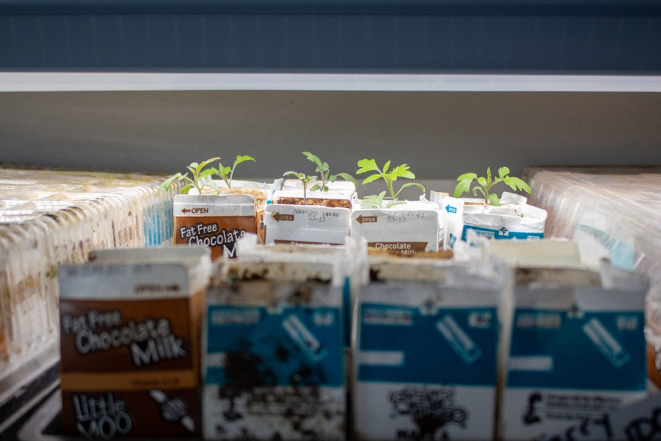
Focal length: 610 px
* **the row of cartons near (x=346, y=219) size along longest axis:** 288 mm
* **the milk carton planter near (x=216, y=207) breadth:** 76 mm
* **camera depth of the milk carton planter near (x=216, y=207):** 482 mm
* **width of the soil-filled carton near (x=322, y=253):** 73 mm
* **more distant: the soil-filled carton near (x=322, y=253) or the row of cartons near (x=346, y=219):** the row of cartons
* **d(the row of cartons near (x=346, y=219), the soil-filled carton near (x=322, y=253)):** 126 mm
